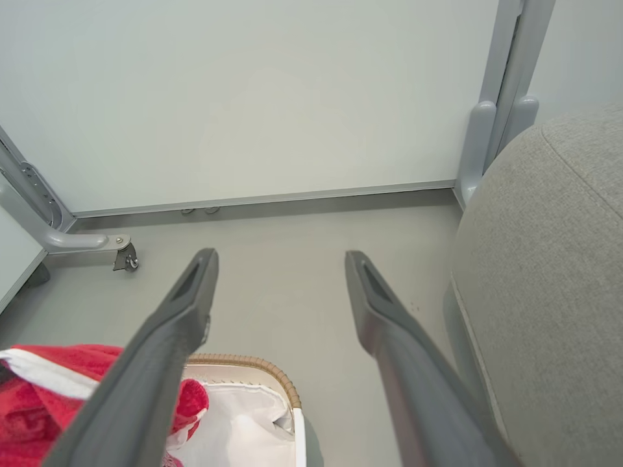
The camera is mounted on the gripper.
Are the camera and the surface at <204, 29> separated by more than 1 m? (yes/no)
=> no
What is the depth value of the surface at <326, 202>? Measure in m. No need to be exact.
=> 0.82 m
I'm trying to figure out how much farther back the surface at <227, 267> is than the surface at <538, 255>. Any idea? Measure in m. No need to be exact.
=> 0.41 m
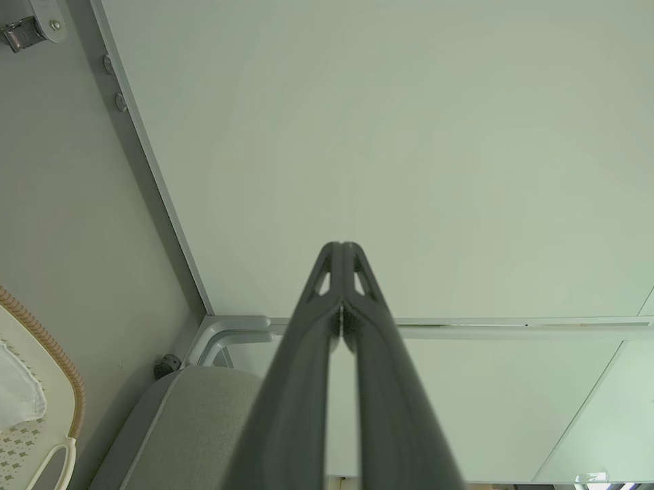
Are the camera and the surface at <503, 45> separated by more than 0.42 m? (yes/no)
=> yes
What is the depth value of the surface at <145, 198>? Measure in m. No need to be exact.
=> 0.80 m
